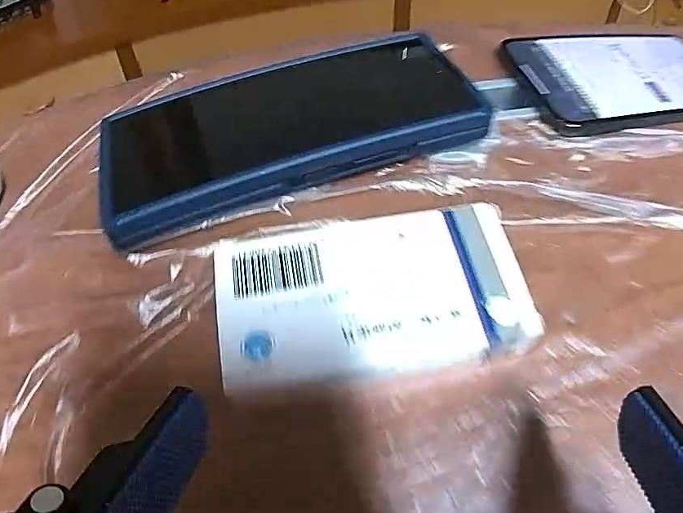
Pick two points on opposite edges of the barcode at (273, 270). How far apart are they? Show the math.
Actual size ≈ 2.7 cm
Edges: (233, 276), (320, 264)
Size in pixels = √((320 − 233)² + (276 − 264)²) = 88 px
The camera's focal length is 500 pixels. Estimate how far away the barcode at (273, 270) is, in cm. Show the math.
Depth = focal length × actual size / size in pixels = 500 × 2.7 / 88 = 15.3 cm
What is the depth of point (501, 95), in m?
0.224
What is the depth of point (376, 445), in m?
0.140
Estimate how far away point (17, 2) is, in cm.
76.6
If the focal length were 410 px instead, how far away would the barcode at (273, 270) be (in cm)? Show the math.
Depth = focal length × actual size / size in pixels = 410 × 2.7 / 88 = 12.6 cm
